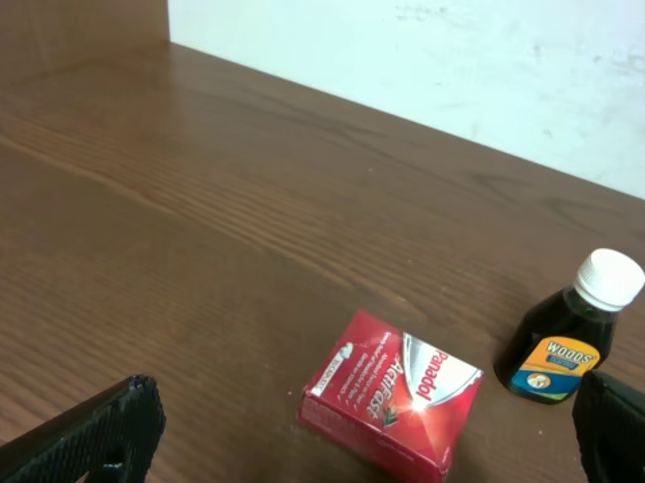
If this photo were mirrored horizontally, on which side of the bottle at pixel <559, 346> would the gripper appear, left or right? Right
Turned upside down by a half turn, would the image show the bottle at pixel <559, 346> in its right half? No
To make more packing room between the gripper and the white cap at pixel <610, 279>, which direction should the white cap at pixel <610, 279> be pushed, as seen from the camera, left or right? Right
